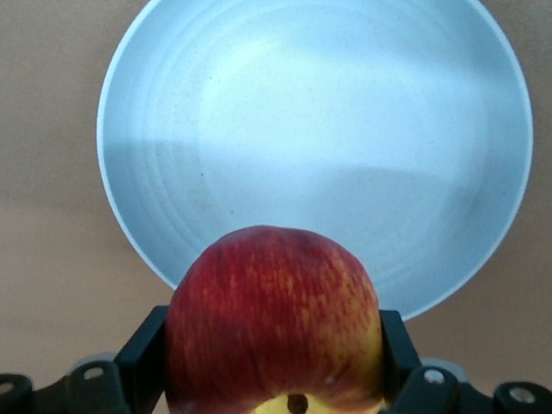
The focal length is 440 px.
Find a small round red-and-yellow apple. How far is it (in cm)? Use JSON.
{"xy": [273, 331], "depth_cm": 11.7}
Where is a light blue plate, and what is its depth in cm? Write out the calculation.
Position in the image: (314, 81)
Edges: (103, 89), (532, 146)
Apparent size = sqrt((532 - 103)^2 + (146 - 89)^2) = 433 px
Real size: about 19.1 cm
Distance = focal length * real size / apparent size = 440 * 19.1 / 433 = 19.4 cm
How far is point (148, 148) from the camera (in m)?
0.221
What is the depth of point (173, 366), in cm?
12.6
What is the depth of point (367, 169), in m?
0.227
